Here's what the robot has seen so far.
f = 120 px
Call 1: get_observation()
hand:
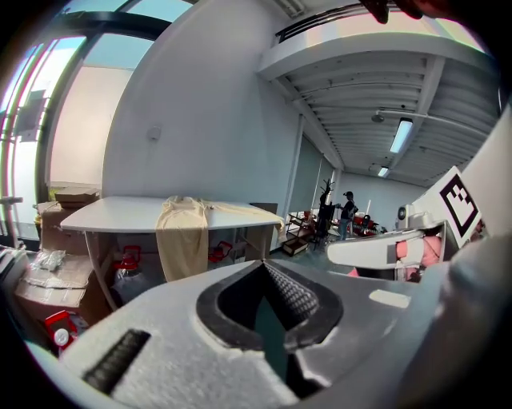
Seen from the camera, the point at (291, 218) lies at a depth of 2.4 m.
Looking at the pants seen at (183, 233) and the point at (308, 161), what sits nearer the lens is the pants seen at (183, 233).
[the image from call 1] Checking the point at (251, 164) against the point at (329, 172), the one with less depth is the point at (251, 164).
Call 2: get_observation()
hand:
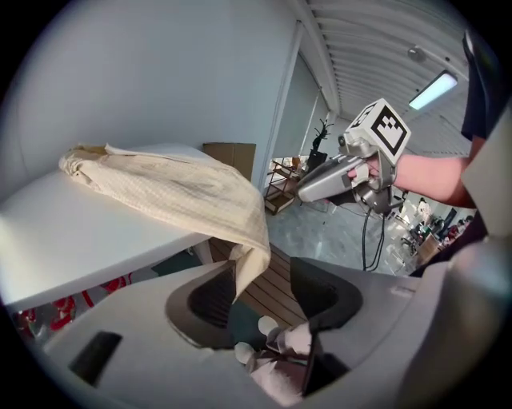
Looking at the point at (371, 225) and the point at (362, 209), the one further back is the point at (362, 209).
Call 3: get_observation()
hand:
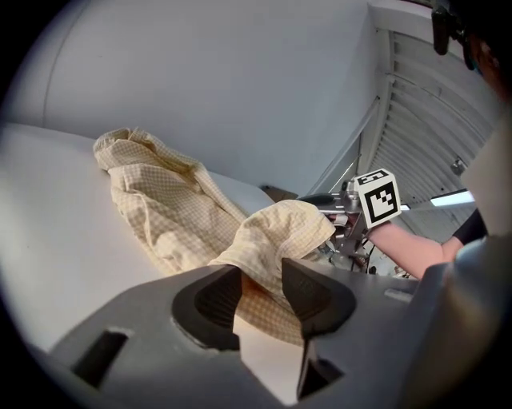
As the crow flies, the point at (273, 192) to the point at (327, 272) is 0.8 m.
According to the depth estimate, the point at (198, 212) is 0.2 m from the camera.
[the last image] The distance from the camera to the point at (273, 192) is 0.9 m.
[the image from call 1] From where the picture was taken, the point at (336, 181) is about 4.5 m away.
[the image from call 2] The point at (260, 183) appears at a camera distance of 1.7 m.
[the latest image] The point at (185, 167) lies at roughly 0.2 m from the camera.
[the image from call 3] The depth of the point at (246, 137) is 0.5 m.
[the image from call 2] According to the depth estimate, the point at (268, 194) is 2.0 m from the camera.
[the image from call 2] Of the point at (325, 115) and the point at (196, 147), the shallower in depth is the point at (196, 147).
